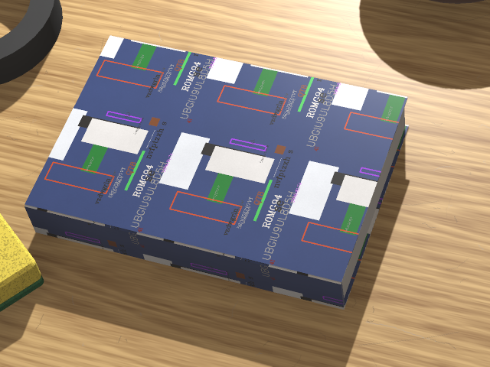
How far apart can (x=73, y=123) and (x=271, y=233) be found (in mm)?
153

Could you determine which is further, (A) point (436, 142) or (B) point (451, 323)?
(A) point (436, 142)

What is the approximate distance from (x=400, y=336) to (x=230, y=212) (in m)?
0.123

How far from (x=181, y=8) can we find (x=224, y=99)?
0.374ft

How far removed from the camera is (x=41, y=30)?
3.161ft

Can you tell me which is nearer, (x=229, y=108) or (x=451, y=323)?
(x=451, y=323)

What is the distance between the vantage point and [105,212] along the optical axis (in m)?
0.866

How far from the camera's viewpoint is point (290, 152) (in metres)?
0.875

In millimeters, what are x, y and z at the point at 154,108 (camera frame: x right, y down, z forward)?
(-57, -47, 906)

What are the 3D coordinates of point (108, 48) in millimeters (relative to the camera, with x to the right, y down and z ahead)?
(-88, -87, 938)

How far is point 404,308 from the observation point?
0.841m

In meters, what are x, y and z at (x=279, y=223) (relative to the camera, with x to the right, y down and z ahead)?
(0.020, 0.024, 0.847)

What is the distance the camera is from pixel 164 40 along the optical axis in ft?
3.203

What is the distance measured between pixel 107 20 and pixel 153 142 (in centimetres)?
13.9

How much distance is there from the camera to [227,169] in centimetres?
87.3

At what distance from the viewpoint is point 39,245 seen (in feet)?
2.935

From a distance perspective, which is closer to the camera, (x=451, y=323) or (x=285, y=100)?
(x=451, y=323)

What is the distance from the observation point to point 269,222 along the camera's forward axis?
849mm

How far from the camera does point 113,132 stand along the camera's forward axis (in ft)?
2.949

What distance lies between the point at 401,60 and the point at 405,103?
0.066 meters

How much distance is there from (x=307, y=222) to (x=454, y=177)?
10.5cm
